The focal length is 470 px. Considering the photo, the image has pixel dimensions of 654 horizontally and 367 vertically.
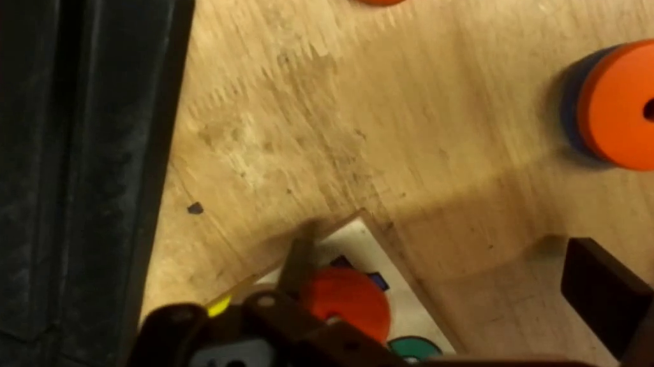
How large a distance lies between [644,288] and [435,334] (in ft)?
0.234

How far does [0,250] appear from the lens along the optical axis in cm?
19.0

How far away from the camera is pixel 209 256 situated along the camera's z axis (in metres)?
0.190

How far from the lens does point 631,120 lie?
126 millimetres

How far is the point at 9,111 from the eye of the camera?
172mm

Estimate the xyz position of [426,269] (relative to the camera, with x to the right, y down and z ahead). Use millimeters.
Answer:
(37, 32, 172)

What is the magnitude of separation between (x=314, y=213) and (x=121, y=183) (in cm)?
6.9

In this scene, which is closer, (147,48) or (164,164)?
(147,48)

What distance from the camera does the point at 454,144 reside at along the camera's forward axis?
0.158 meters

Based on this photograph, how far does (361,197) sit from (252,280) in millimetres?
55

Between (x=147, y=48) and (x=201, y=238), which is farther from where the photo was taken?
(x=201, y=238)

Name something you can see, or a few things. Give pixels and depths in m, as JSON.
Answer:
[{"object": "black strip", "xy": [78, 151], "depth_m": 0.182}]

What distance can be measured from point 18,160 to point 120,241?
46 millimetres

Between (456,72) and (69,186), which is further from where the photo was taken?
(69,186)

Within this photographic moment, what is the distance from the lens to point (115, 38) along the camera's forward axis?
15.8cm

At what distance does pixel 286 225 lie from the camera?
0.179 metres

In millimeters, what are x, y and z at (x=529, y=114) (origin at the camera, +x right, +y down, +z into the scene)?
(66, -23, 151)

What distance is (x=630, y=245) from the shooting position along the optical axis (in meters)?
0.155
